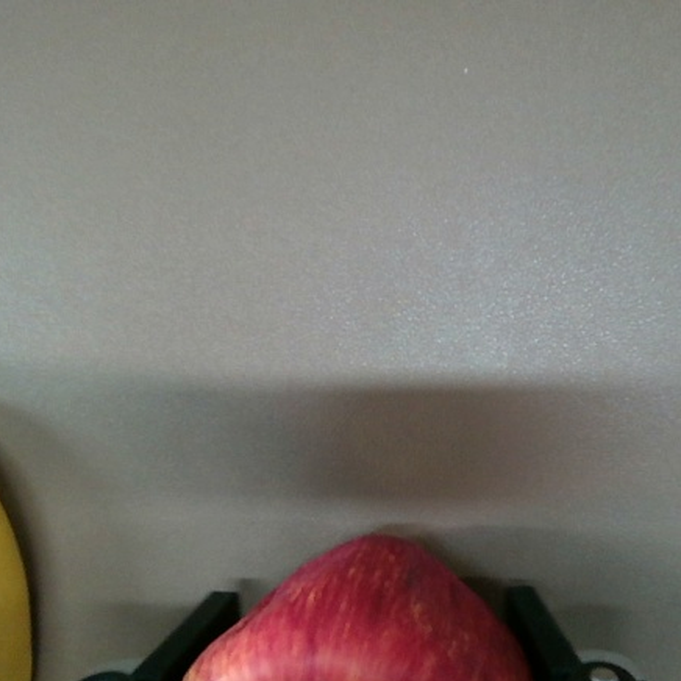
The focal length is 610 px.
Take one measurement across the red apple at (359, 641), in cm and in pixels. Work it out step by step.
Physical span ≈ 5.7 cm
Opposite edges: (216, 641), (514, 641)
Apparent span = 514 - 216 = 298 px
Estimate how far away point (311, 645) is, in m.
0.104
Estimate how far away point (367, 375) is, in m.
0.153
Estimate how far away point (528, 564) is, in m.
0.150
